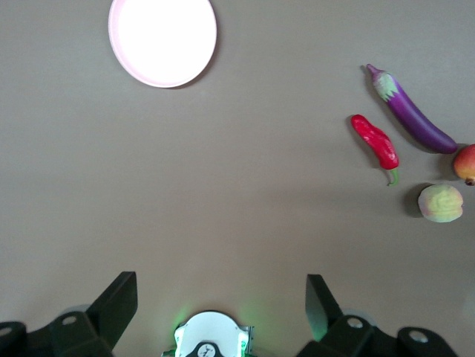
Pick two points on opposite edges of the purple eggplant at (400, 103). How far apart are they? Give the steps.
True size ≈ 22.8 cm
Endpoints: (370, 72), (447, 153)
Size in the image = √((447 - 370)² + (153 - 72)²) = 112 px
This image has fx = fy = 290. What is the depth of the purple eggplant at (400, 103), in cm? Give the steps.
Depth = focal length · true size / size in the image = 290 · 22.8 / 112 = 59.0 cm
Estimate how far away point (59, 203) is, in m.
0.653
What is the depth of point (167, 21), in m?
0.534
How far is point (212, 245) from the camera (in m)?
0.672
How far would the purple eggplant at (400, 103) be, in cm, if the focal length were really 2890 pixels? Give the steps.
Depth = focal length · true size / size in the image = 2890 · 22.8 / 112 = 588.3 cm
